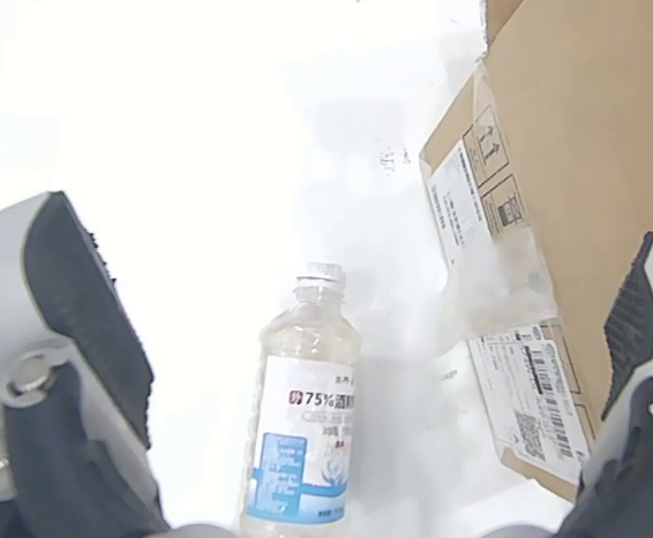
(1) Give me the depth of the spot at pixel 234,288.
Solution: 16.2 in.
(2) What's the depth to the spot at pixel 502,386?
Solution: 13.6 in.
(3) So how far away from us is the spot at pixel 38,491 in this picture?
Solution: 3.0 in.
